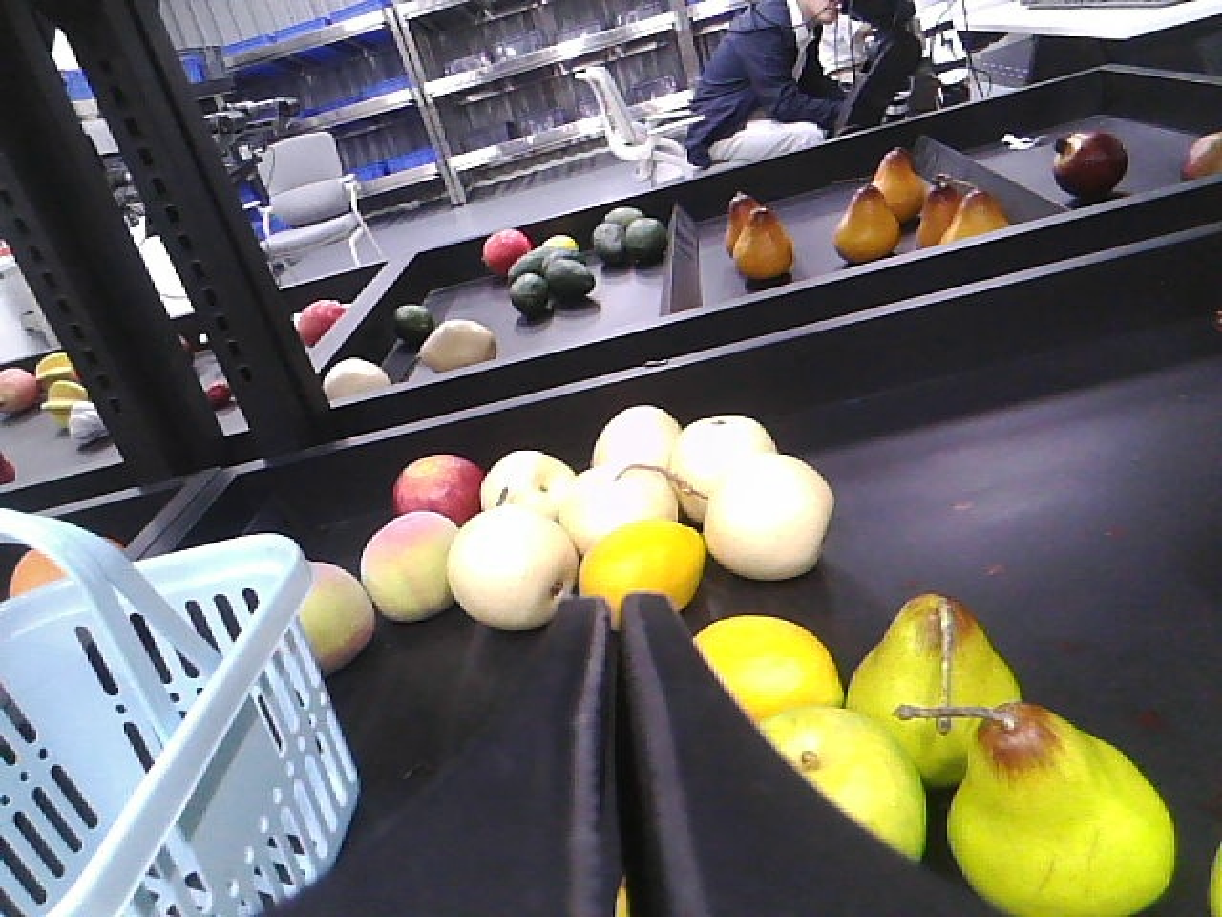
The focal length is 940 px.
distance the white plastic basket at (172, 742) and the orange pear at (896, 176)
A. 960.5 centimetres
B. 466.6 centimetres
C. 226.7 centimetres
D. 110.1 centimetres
D
